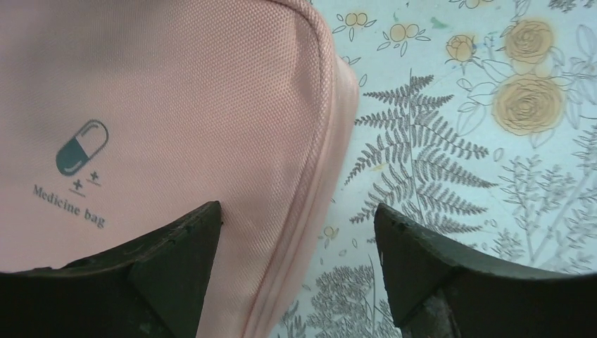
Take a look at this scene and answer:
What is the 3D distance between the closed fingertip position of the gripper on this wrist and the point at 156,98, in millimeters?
93

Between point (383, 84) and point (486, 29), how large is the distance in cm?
7.5

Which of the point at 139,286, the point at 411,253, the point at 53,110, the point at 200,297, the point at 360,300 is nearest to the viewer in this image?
the point at 139,286

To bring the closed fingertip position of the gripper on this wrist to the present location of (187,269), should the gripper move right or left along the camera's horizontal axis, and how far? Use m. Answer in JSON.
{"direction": "left", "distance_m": 0.037}

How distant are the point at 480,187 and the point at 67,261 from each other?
0.275 metres

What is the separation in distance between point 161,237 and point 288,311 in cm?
18.0

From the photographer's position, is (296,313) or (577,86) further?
(296,313)

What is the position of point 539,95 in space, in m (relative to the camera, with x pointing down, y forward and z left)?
(-0.050, 0.194, -0.155)

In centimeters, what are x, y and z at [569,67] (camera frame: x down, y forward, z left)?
(-6.6, 18.9, -17.0)

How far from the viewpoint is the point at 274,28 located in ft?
0.436

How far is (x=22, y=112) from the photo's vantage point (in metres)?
0.189

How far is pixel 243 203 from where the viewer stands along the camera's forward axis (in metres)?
0.148

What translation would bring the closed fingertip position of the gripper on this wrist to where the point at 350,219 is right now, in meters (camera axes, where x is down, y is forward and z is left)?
(0.017, 0.081, -0.041)

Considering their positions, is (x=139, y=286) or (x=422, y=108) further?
(x=422, y=108)

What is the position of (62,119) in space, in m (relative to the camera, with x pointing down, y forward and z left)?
(-0.032, 0.180, 0.143)

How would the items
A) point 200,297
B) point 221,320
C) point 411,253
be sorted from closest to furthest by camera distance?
point 411,253 < point 200,297 < point 221,320

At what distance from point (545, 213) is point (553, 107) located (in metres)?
0.068

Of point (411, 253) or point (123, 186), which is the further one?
point (123, 186)

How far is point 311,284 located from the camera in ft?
0.789

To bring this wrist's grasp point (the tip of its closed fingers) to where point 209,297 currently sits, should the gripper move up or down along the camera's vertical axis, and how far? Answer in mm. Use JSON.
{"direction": "down", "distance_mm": 47}

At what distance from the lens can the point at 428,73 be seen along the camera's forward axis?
213mm

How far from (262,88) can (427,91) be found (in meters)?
0.132

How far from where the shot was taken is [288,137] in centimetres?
13.8

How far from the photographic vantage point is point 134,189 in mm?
170

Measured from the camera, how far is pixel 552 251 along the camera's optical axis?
0.192m

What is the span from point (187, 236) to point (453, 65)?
0.667ft

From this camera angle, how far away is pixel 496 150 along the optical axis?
0.201m
